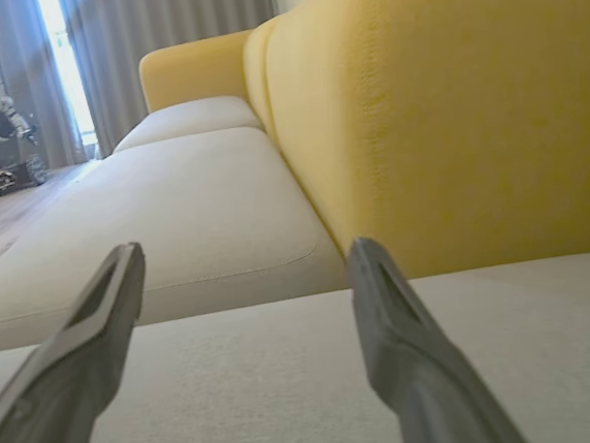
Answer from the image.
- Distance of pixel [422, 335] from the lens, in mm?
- 84 millimetres.
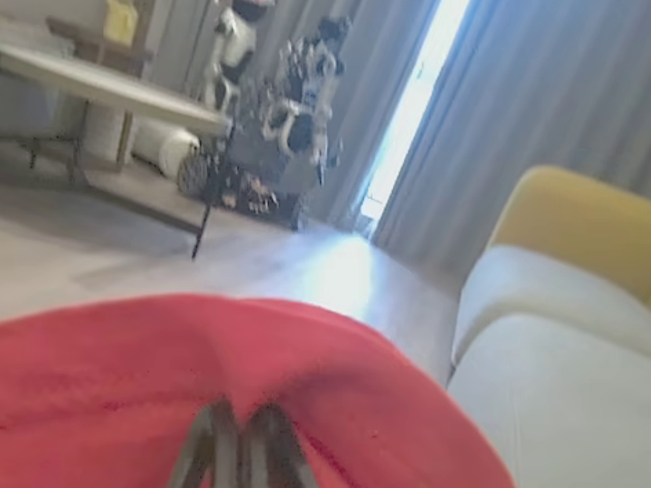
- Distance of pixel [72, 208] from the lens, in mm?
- 2334 millimetres.
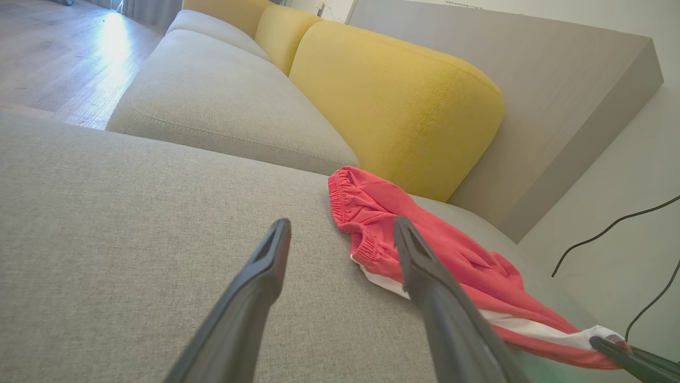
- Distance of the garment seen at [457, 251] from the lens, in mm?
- 321 millimetres.
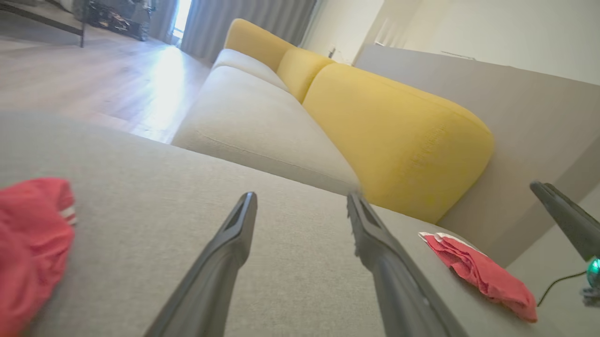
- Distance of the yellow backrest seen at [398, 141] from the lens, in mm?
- 722 millimetres.
